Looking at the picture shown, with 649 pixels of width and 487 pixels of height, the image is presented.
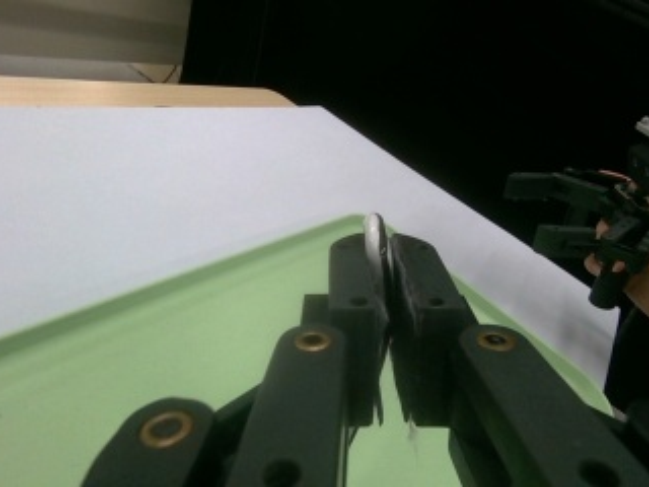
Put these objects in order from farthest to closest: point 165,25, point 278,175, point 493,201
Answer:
point 165,25
point 493,201
point 278,175

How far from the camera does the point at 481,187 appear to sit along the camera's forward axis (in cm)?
118.5

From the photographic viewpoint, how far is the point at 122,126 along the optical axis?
408 mm

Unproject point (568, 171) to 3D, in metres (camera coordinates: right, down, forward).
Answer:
(0.224, -0.066, 0.395)

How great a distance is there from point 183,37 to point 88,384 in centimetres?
176.2

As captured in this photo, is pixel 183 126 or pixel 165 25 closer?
pixel 183 126

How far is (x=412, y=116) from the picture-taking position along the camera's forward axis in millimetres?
1248

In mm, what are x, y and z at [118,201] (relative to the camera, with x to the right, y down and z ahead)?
(-149, -30, 322)

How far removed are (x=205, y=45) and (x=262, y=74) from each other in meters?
0.23

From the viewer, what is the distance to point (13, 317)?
22.2 cm

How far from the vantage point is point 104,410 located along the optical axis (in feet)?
0.66

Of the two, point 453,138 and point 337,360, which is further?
point 453,138

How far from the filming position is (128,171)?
357mm

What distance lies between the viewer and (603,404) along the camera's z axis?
0.33 m

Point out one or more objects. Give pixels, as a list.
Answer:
- white spoon [374, 236]

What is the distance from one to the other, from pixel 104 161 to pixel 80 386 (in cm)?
20.9

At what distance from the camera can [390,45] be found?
1.23m

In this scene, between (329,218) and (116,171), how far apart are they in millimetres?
186
